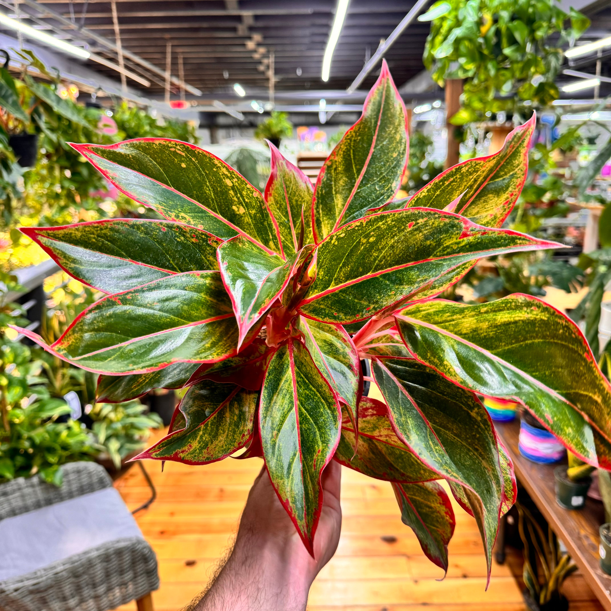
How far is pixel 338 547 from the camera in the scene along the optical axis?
258 cm

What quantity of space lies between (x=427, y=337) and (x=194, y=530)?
2606 millimetres

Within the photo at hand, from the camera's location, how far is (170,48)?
28.7 ft

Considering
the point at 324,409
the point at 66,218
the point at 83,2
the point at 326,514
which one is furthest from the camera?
the point at 83,2

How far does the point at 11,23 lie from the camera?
2859mm

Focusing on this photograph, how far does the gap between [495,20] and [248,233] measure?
1965 mm

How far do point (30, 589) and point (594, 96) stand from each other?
38.6ft

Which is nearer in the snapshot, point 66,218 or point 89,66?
point 66,218

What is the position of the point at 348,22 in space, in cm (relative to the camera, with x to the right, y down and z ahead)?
(69, -451, 751)

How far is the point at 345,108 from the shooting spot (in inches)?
450

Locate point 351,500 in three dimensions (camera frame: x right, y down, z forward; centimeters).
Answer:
(28, 117, 283)

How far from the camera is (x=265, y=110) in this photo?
47.3 feet

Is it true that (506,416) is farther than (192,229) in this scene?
Yes

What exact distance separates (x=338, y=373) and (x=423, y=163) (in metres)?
4.72

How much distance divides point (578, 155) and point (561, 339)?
9.93m

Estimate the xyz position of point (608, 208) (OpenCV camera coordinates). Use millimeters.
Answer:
(921, -297, 1435)

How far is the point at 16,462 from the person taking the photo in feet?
6.64

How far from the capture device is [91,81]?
5438mm

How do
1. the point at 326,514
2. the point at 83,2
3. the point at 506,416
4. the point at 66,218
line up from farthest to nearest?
1. the point at 83,2
2. the point at 66,218
3. the point at 506,416
4. the point at 326,514

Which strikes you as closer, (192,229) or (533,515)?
(192,229)

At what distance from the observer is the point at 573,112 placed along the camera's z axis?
782cm

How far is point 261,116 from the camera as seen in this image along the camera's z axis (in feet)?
58.0

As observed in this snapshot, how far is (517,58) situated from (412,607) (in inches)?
94.6
